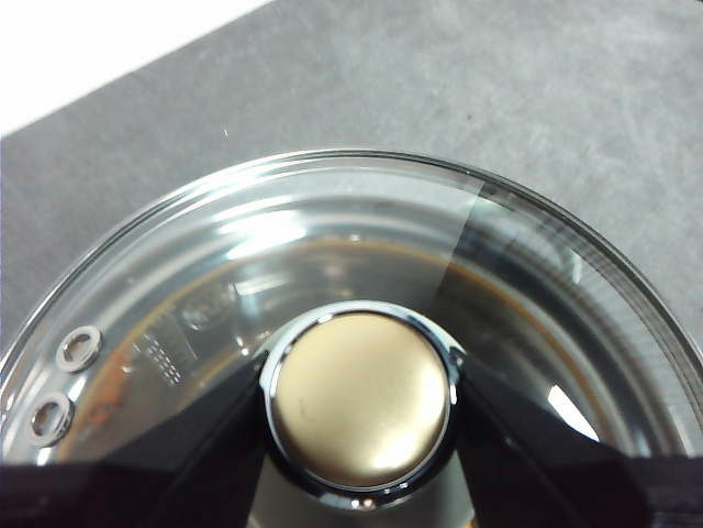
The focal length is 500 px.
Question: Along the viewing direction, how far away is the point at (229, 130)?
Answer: 45.6 cm

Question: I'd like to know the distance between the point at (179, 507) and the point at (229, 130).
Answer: 42.4 cm

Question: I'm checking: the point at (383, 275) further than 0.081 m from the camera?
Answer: yes

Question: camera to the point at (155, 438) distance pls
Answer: 8.6 cm

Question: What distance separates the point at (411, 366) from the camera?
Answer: 10.7 cm

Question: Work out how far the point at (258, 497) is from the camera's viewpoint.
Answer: 11.9 cm

